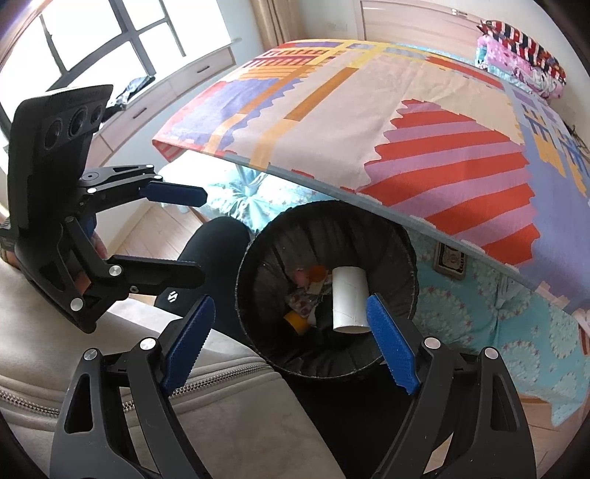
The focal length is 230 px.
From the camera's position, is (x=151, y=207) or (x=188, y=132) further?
(x=151, y=207)

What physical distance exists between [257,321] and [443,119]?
363 millimetres

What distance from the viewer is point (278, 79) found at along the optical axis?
1.069 ft

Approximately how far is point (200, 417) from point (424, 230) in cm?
21.9

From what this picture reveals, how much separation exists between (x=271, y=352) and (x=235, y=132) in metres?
0.287

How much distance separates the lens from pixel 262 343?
0.275 m

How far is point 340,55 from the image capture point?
348 millimetres

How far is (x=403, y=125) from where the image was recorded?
0.203m

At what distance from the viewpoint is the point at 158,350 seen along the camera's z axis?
6.6 centimetres

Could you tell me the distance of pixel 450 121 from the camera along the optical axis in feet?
0.641

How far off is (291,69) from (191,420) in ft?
1.656

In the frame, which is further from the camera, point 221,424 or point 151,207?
point 151,207

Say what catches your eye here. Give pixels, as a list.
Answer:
- window [111, 44]

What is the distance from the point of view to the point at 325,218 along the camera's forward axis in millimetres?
321

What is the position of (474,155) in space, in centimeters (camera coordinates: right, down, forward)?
(18.5, -8.8, 16.6)

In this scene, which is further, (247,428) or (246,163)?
(246,163)

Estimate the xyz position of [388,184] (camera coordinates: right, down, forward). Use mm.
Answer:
(80, -48, 177)

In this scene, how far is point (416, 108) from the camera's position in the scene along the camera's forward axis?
215mm
